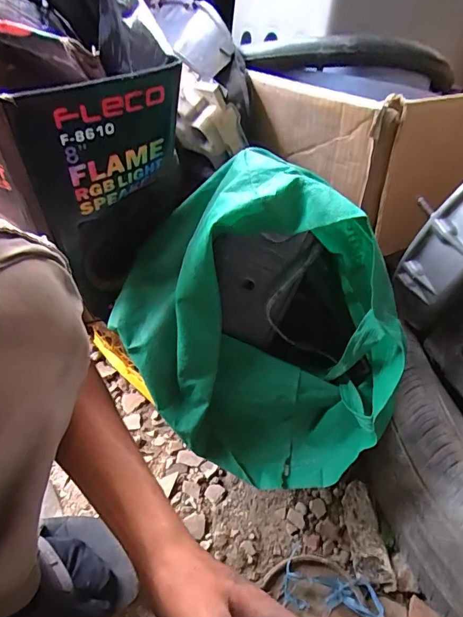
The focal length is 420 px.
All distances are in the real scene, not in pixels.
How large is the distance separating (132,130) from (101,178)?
51 mm

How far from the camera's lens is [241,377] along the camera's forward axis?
1.557ft

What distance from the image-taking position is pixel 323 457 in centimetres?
46.8

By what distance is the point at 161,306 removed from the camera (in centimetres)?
48.0

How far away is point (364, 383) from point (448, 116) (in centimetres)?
31.0

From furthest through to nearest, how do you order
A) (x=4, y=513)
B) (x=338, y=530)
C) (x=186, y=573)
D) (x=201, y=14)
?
(x=201, y=14) → (x=338, y=530) → (x=4, y=513) → (x=186, y=573)

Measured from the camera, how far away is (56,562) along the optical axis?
1.503ft

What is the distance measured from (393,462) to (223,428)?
0.689 feet

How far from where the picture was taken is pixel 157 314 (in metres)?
0.48

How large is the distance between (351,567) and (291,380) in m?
0.27

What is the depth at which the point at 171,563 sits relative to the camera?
0.27 meters

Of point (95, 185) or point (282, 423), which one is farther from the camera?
point (282, 423)

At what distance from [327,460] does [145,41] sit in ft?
1.48

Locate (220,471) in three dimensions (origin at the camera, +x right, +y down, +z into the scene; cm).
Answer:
(-1.5, 23.6, 57.6)

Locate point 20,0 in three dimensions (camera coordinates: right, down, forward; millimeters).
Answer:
(-261, -378, 609)

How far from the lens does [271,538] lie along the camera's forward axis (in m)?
0.52

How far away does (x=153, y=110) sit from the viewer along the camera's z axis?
15.55 inches

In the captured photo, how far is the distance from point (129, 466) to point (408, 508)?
0.33 m

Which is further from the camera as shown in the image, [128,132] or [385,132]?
[385,132]

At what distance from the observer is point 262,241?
0.45m

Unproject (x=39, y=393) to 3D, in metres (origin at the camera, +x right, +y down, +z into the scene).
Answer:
(-0.097, 0.045, 0.217)

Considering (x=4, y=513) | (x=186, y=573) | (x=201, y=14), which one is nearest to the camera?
(x=186, y=573)
